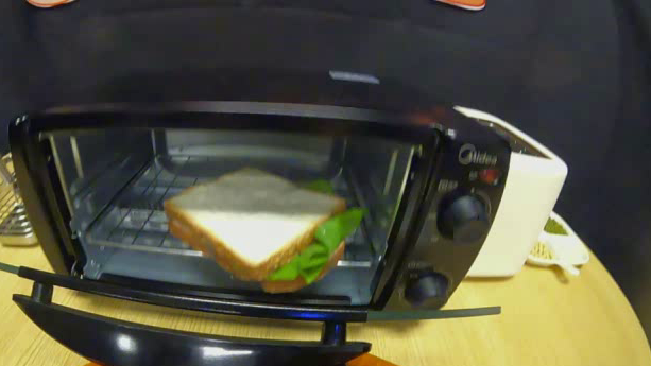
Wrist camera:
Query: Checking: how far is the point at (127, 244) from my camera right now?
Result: 24.8 centimetres
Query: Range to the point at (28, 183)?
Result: 16.7 centimetres
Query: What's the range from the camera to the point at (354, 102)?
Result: 20.1 centimetres
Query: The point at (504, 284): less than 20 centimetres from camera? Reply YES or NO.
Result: NO
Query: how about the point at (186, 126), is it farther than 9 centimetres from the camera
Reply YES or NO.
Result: YES
